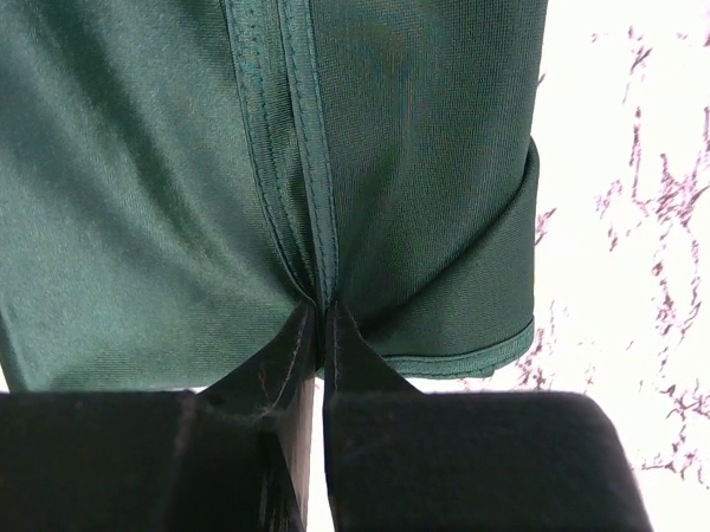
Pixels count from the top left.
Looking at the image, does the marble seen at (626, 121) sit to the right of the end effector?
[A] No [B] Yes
[B]

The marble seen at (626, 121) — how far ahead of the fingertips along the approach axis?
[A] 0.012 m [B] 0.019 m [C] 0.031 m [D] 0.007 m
[C]

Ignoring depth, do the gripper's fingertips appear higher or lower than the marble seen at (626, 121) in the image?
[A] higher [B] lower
[B]

